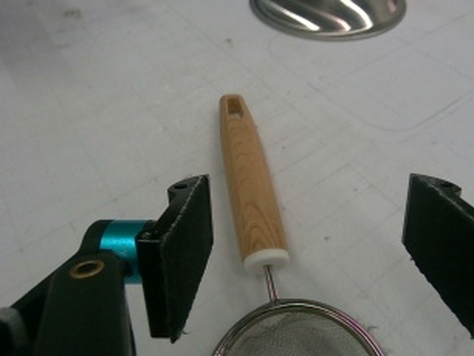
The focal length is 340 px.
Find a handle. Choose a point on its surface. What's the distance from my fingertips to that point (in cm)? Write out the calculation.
Where the fingertips would meet: pixel (300, 205), depth ≈ 11.2 cm
Handle: pixel (254, 206), depth ≈ 15.5 cm
Ahead = object depth - fingertip depth = 15.5 - 11.2 = 4.3 cm
Right of the fingertips ≈ -1.8 cm
Down from the fingertips ≈ 0.3 cm
Distance = √(ahead² + right² + down²) = √(4.3² + (-1.8)² + 0.3²) = 4.7 cm
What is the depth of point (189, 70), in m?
0.255
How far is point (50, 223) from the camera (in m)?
0.175
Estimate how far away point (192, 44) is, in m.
0.279
